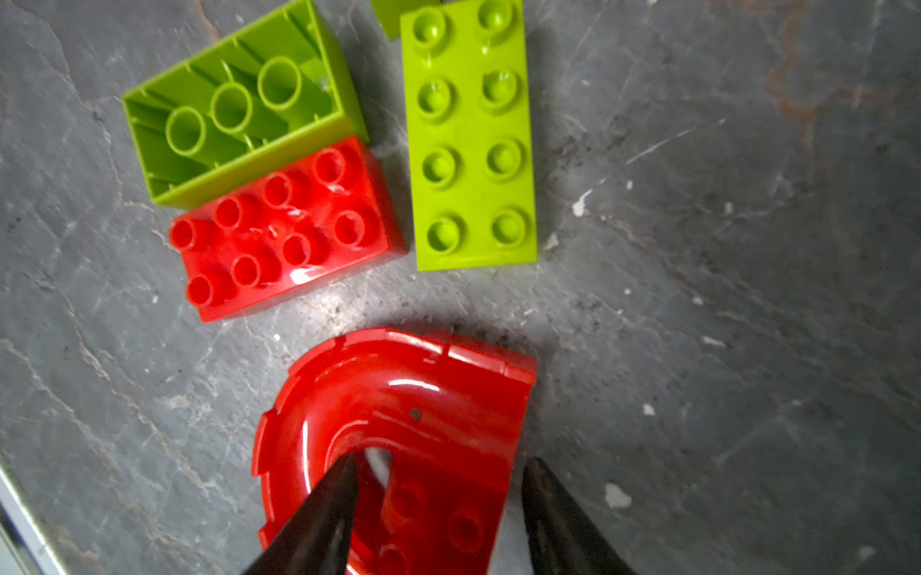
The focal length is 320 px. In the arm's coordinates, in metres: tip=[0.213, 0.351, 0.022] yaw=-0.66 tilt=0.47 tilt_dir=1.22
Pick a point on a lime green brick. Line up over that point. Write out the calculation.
Lime green brick: at (465, 63)
Going straight down, the gripper lands at: (436, 470)
Error right in the image ≈ 0.009 m
Error up in the image ≈ 0.104 m
Image right, in the arm's axes = (cos(yaw), sin(yaw)) = (cos(-0.66), sin(-0.66)) = (0.790, -0.613)
Image up, in the arm's axes = (-sin(yaw), cos(yaw)) = (0.613, 0.790)
Move = error right × image right + error up × image up = 0.009 × (0.790, -0.613) + 0.104 × (0.613, 0.790) = (0.071, 0.077) m
New position = tip + move = (0.213, 0.351) + (0.071, 0.077) = (0.284, 0.428) m
Distance to move = √(0.071² + 0.077²) = 0.105 m
Already lined up (within 0.02 m)? 0.105 ≥ 0.02, so no
